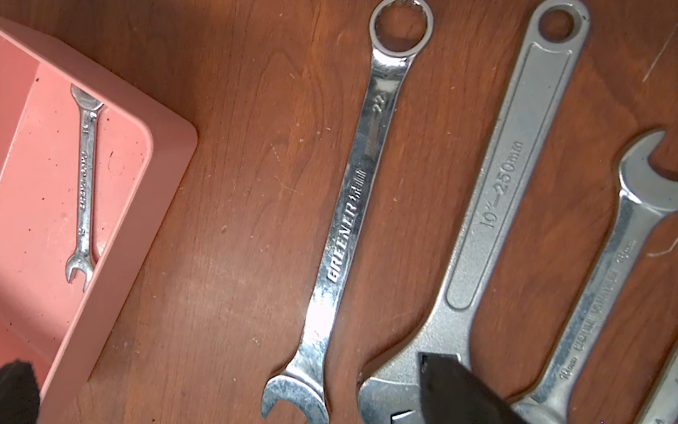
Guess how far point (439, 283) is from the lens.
26.3 cm
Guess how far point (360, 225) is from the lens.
25.6 cm
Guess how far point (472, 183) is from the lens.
25.3 cm
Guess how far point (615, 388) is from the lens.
26.9 cm
